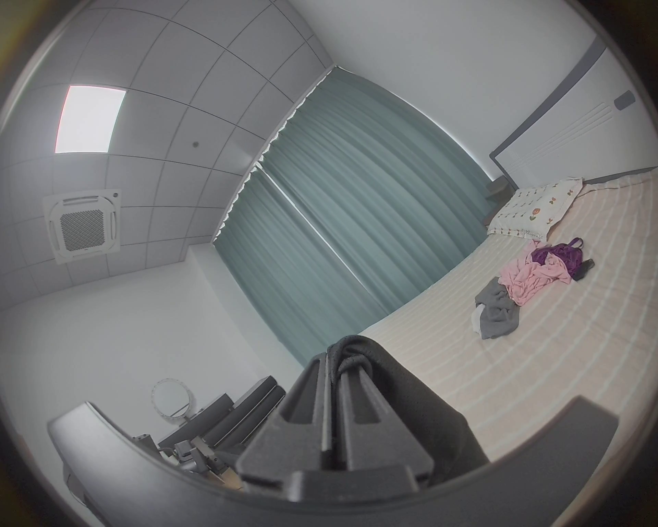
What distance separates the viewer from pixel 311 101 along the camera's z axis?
5.619 ft

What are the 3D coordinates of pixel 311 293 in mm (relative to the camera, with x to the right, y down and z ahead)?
(-219, 380, 2229)

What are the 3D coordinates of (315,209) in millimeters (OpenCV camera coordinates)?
(-146, -622, 1971)

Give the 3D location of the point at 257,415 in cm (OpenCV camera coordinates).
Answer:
(-85.3, 182.5, 164.9)

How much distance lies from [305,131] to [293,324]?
253.5 cm

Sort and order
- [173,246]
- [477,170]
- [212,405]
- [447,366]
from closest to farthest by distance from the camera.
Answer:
[447,366] < [477,170] < [212,405] < [173,246]

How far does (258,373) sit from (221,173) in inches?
109.54

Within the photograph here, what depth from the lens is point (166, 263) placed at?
2.290 meters

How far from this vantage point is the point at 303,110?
1.778 m

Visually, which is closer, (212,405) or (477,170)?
(477,170)

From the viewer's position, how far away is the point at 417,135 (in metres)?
1.403

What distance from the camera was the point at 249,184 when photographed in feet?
7.539

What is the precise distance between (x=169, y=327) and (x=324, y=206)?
261.3cm

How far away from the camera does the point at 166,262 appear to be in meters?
2.289

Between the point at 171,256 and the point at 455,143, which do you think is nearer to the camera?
the point at 455,143

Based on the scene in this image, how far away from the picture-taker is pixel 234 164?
1964mm

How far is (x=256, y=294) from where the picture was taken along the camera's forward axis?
2622 millimetres

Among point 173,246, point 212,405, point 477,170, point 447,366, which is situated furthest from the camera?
point 173,246

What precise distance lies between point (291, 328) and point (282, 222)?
148.9cm

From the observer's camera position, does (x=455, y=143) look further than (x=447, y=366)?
Yes

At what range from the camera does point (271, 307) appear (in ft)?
8.360

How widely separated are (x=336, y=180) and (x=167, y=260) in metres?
2.882

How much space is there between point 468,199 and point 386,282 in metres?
1.177
